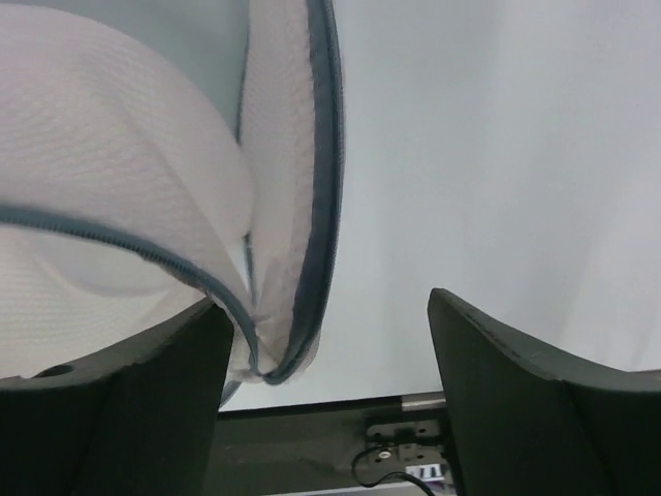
Q: The surface at (577, 329) — depth? Give it in inches.
A: 13.0
Q: How far into the scene is the surface at (227, 404), counting from the camera? Give it in inches.
A: 14.0
Q: So how far away from us is the surface at (254, 68) in this picture? Give it in inches.
A: 8.3
Q: What is the depth value of the surface at (425, 127)? Give it in inches.
A: 9.5
Q: the depth at the surface at (363, 204)? Give it in inches.
A: 10.4
Q: is the surface at (475, 144) more distant from the lens than the surface at (381, 424)
(yes/no)
A: no
Q: What's the 3D distance the surface at (381, 424) to the surface at (363, 204)? Give it in inches.
A: 8.4
Q: Please determine how far apart the surface at (227, 404) and the surface at (425, 127) are. Give it in inches.
A: 11.0
